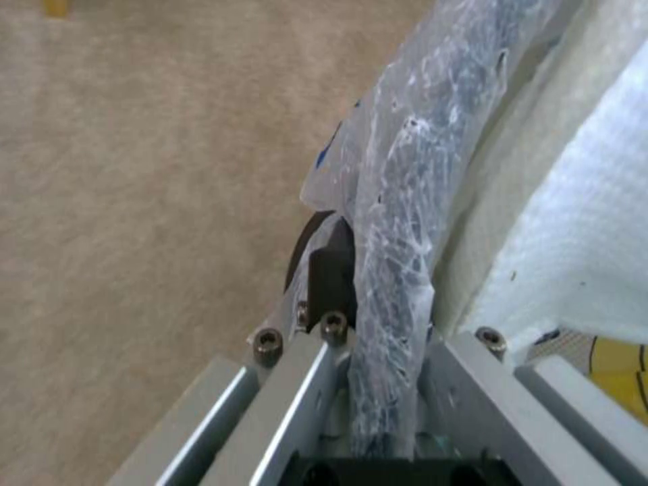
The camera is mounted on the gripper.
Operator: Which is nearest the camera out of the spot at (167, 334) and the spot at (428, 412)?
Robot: The spot at (428, 412)
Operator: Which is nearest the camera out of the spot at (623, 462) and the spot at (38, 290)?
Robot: The spot at (623, 462)
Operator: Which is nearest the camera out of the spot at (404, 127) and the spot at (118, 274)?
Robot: The spot at (404, 127)
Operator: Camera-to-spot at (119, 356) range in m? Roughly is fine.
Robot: Around 0.36 metres
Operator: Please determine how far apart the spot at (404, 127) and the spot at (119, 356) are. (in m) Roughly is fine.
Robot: Around 0.38 metres
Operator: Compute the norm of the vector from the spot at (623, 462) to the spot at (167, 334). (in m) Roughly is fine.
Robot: Around 0.40 metres
